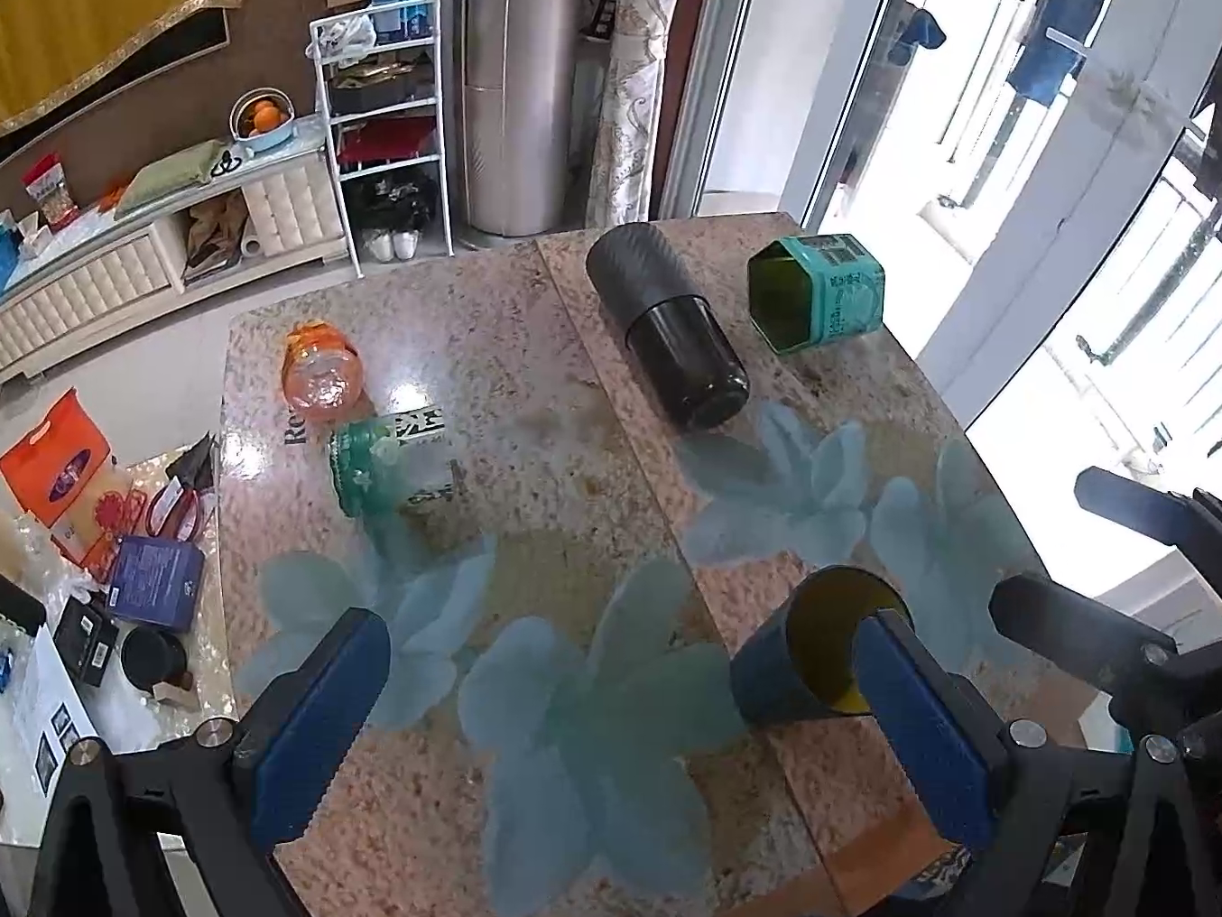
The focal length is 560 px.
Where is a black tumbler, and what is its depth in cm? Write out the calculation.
Position in the image: (668, 326)
Endpoints: (628, 347), (706, 303)
Span in pixels = √((706 - 628)² + (347 - 303)²) = 90 px
True span ≈ 7.2 cm
Depth = focal length × true span / span in pixels = 560 × 7.2 / 90 = 44.8 cm
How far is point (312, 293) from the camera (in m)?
0.484
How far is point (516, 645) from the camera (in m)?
0.340
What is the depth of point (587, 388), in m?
0.457
